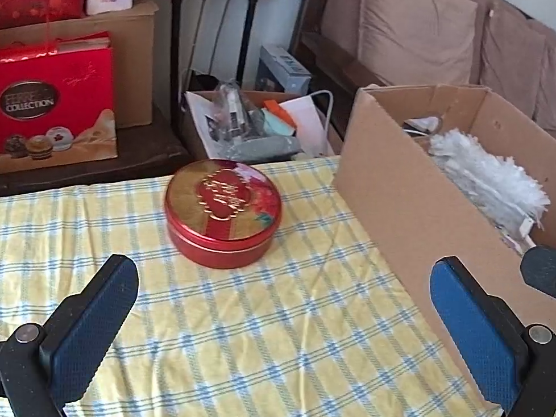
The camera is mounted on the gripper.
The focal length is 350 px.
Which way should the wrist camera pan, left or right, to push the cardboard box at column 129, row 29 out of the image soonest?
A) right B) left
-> A) right
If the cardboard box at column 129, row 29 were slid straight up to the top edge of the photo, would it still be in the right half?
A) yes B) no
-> B) no
